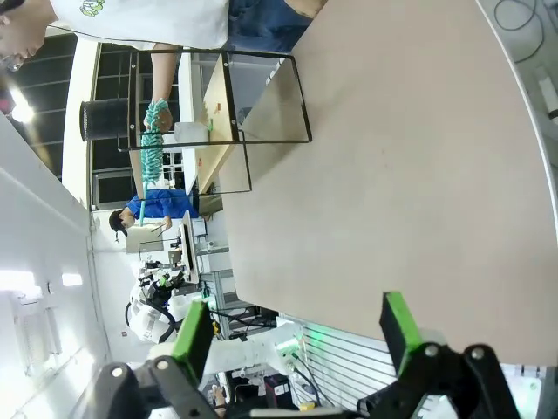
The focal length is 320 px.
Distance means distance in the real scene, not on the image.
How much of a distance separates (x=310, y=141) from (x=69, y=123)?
5508mm

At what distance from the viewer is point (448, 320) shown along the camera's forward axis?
33.9 cm

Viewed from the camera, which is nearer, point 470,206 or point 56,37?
point 470,206

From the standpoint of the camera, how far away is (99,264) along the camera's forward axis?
15.619ft

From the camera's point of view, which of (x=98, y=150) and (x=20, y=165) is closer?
(x=20, y=165)

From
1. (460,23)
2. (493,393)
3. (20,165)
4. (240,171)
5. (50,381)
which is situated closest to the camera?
(493,393)

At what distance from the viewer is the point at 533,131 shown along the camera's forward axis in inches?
8.61

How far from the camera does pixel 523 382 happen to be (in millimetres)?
326

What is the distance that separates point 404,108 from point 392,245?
0.19m

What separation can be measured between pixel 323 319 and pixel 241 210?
1.819 ft

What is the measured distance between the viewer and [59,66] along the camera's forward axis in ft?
14.35

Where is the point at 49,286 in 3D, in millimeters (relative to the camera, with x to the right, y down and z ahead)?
(-2647, 815, 2846)

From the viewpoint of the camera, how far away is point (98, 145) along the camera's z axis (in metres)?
4.97

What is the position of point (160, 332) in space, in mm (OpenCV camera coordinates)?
(-472, 462, 1126)

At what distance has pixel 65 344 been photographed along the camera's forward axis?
2891mm

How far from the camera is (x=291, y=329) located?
110.4cm

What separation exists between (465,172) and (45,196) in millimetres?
4223

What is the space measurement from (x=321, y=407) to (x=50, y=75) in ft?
21.07

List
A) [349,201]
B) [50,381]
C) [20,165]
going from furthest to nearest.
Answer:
[20,165] > [50,381] > [349,201]

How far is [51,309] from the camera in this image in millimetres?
2705

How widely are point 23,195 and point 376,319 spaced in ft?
11.47

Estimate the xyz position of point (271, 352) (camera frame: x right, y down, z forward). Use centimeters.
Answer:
(-2.8, 48.3, 103.8)

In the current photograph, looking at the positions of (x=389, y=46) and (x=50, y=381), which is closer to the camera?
(x=389, y=46)
